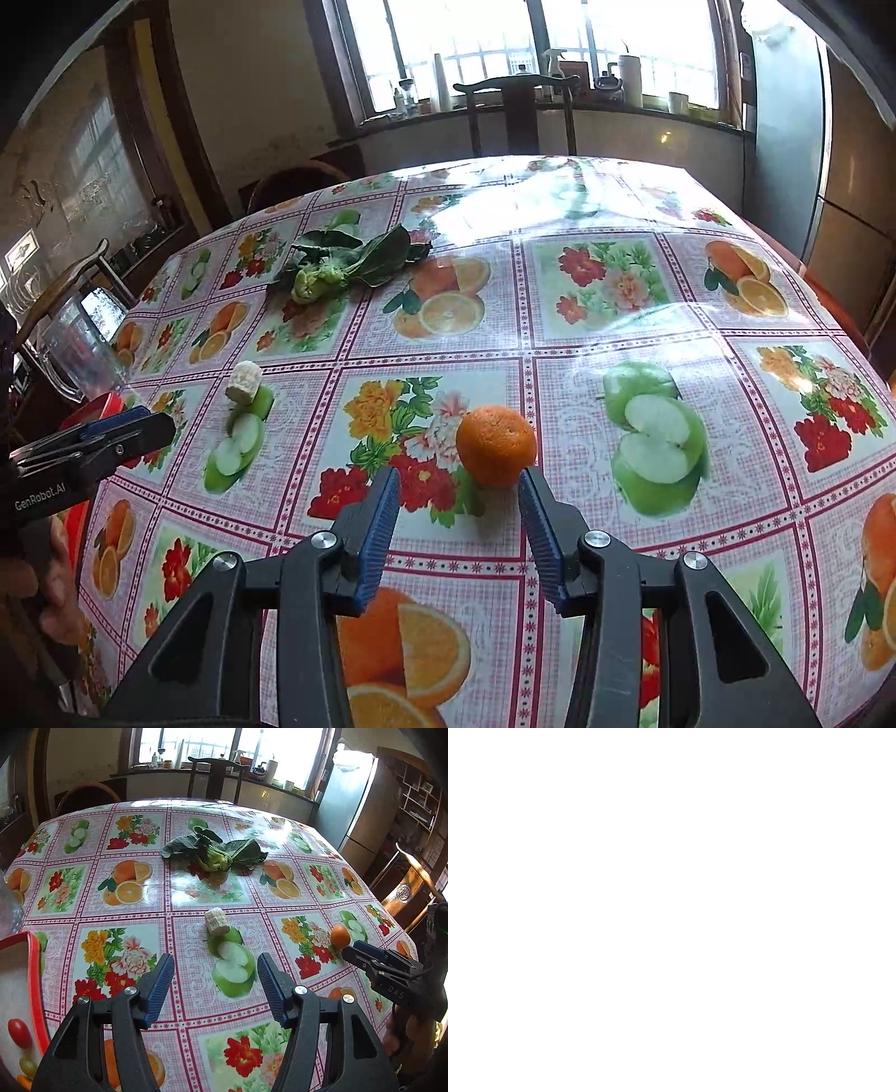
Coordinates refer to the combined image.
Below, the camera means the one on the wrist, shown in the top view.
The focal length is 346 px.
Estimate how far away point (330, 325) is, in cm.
25.6
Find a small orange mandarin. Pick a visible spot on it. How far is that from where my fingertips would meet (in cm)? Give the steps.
Where the fingertips would meet: pixel (457, 480), depth: about 12.9 cm
Small orange mandarin: pixel (496, 445), depth: about 13.5 cm
Ahead = object depth - fingertip depth = 13.5 - 12.9 = 0.6 cm
Right of the fingertips: about 1.5 cm
Down from the fingertips: about -1.3 cm
Straight-line distance = sqrt(ahead^2 + right^2 + down^2) = sqrt(0.6^2 + 1.5^2 + (-1.3)^2) = 2.1 cm
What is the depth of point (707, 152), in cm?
89.5
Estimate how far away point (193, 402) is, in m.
0.23
